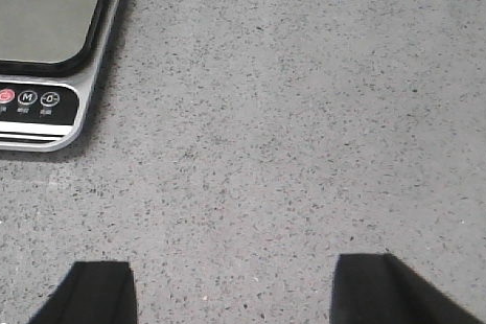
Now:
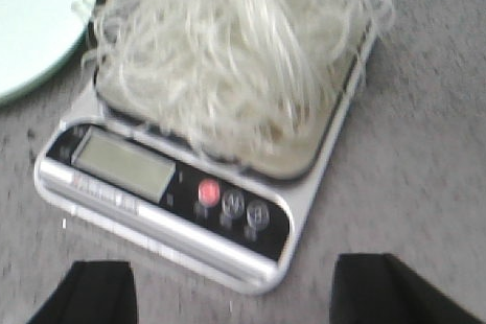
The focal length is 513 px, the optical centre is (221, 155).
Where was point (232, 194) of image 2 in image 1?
[26, 93]
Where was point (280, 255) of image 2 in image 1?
[74, 120]
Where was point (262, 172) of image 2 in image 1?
[44, 66]
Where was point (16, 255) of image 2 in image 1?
out of view
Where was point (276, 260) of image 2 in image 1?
[71, 125]
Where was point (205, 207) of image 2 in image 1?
[3, 106]
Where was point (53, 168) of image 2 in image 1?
out of view
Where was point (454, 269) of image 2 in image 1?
[223, 102]
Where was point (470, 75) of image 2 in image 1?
out of view
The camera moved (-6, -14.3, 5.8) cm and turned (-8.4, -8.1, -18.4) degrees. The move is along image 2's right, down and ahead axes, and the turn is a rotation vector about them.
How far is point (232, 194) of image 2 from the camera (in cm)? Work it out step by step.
Same point in image 1: (26, 93)
Lens distortion: small
Without the rotation = (26, 93) rotated by (8.4, 8.1, 18.4) degrees = (140, -28)
Shift in y = -28 - 194 = -222 px
Pixels from centre = -28 - 155 = -183 px
Depth = (focal length × move down - pixels from centre × move ahead) / shift = (513 × (-14.3) - (-183) × 5.8) / (-222) = (-7335.9 - (-1061.4)) / (-222) = -6274.5 / (-222) = 28.3 cm
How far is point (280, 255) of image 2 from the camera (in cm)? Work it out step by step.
Same point in image 1: (74, 120)
Lens distortion: small
Without the rotation = (74, 120) rotated by (8.4, 8.1, 18.4) degrees = (176, 13)
Shift in y = 13 - 255 = -242 px
Pixels from centre = 13 - 155 = -142 px
Depth = (focal length × move down - pixels from centre × move ahead) / shift = (513 × (-14.3) - (-142) × 5.8) / (-242) = (-7335.9 - (-823.6)) / (-242) = -6512.3 / (-242) = 26.9 cm
